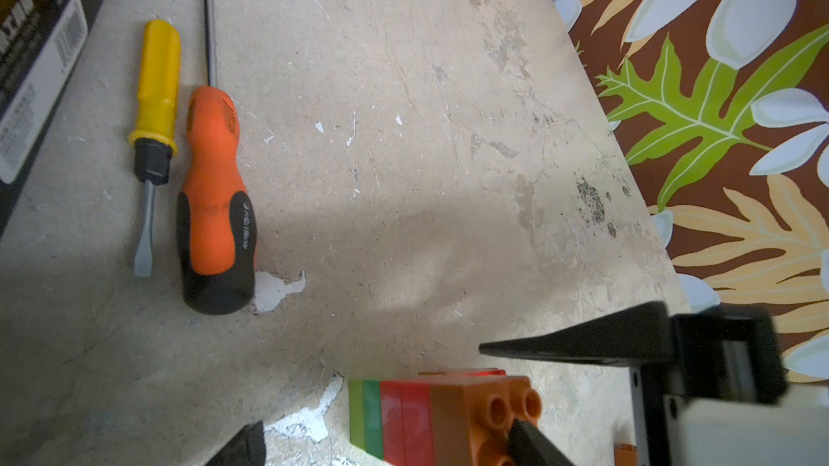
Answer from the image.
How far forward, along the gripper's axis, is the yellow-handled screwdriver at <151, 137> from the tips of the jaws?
Roughly 9.0 centimetres.
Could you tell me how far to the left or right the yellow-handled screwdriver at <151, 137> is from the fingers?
Left 11.0 centimetres.
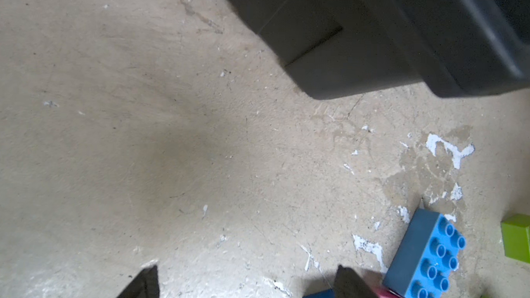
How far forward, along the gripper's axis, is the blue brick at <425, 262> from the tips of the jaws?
Roughly 6.5 centimetres.
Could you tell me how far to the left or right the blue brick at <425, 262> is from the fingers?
Right 12.4 centimetres.
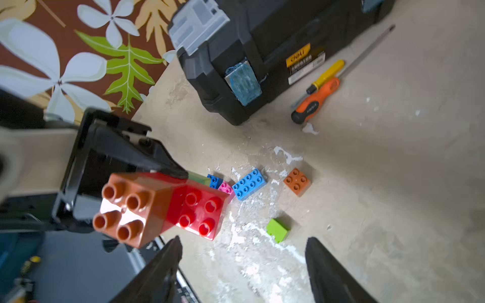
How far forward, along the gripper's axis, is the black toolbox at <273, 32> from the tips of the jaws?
Roughly 24.9 centimetres.
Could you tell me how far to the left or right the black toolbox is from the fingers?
Right 4.7 centimetres.
